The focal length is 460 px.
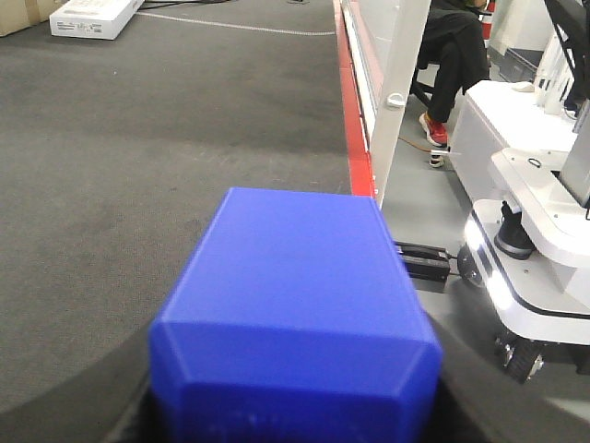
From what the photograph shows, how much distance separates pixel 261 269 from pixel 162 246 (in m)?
0.42

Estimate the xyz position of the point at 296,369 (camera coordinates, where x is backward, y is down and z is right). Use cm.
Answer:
(-7.3, 2.6, 0.0)

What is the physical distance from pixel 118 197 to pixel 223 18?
962mm

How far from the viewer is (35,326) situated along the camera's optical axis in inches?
15.28

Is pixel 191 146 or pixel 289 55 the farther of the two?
pixel 289 55

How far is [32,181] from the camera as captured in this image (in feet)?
1.86

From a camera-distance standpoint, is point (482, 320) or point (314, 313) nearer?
point (314, 313)

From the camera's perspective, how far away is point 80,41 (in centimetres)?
104.9

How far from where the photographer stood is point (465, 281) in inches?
63.52

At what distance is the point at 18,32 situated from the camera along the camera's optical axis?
106.3cm

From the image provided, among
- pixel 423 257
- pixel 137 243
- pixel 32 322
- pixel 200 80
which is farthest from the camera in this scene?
pixel 423 257

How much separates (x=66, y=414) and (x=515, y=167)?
138.5 cm

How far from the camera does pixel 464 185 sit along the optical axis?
2.11 metres

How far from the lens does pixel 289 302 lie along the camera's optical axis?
8.1 cm

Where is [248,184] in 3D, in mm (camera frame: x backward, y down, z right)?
(-606, -31, -60)

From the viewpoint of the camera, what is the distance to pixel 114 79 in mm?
876

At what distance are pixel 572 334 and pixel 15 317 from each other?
47.54 inches

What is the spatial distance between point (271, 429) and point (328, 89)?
909mm

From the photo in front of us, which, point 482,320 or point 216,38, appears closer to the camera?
point 216,38

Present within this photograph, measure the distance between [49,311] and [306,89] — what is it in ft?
2.19

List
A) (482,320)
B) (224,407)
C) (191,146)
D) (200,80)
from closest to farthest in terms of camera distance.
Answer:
1. (224,407)
2. (191,146)
3. (200,80)
4. (482,320)

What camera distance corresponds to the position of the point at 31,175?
578 mm

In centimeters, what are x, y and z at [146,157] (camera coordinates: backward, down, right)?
(-64.4, -7.0, -20.6)
